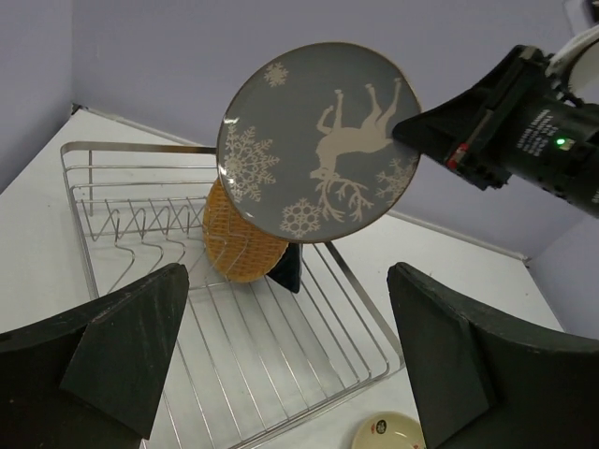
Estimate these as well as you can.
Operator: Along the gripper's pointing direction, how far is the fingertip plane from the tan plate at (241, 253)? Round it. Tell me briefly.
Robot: 21 cm more.
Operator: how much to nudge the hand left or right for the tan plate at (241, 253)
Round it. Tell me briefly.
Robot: For the tan plate at (241, 253): 7 cm to the left.
